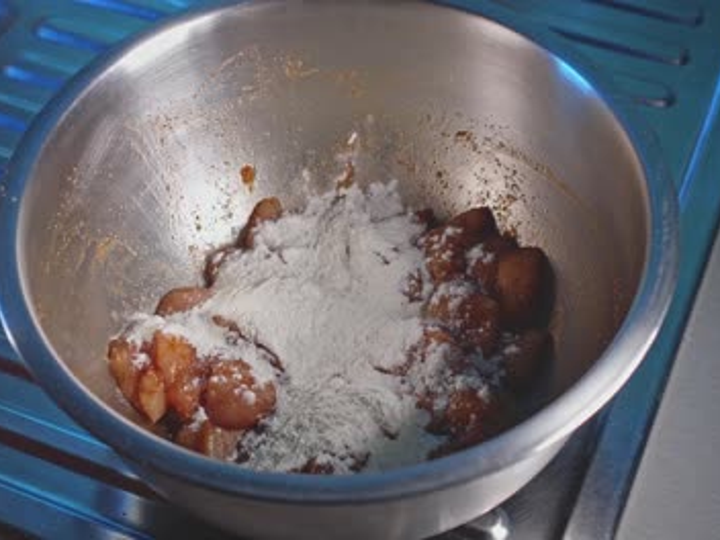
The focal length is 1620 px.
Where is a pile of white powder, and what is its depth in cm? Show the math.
Position in the image: (326, 334)
Endpoints: (313, 199), (338, 469)
Apparent size = √((338 - 313)² + (469 - 199)²) = 271 px
True size ≈ 10.0 cm
Distance = focal length · true size / apparent size = 1620 · 10.0 / 271 = 59.8 cm
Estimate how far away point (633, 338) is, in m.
0.500
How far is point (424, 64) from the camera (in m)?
0.614
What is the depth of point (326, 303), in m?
0.602
